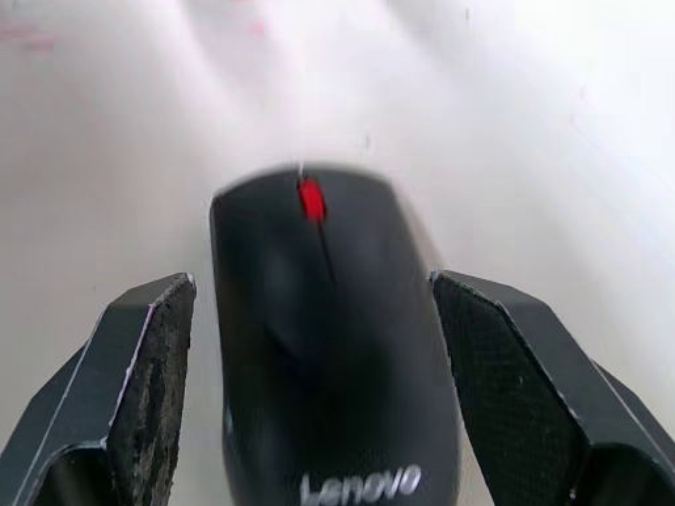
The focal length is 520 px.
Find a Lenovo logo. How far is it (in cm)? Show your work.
Pixel: (337, 493)
Edges: (301, 492), (418, 483)
Size in the image = sqrt((418 - 301)^2 + (492 - 483)^2) = 117 px
True size ≈ 2.6 cm
Depth = focal length * true size / size in the image = 520 * 2.6 / 117 = 11.6 cm
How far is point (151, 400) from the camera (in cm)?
7.1
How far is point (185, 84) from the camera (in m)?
0.20
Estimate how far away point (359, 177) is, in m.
0.15
